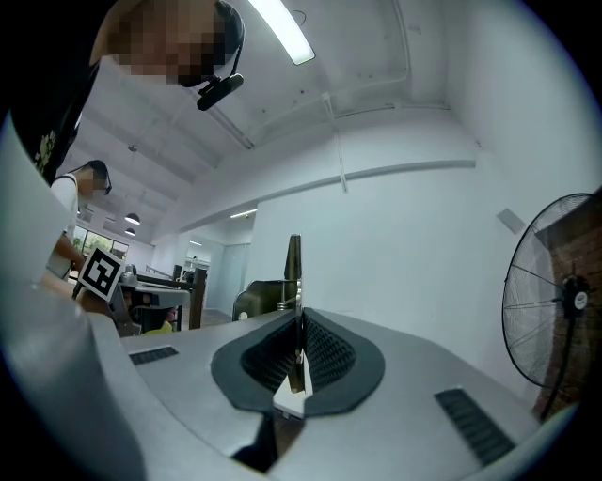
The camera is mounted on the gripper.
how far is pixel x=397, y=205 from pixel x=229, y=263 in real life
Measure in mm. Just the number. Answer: 4975
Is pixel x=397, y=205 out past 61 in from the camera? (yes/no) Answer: no
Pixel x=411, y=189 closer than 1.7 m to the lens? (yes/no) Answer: yes
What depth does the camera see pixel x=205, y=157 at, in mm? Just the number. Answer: 2554
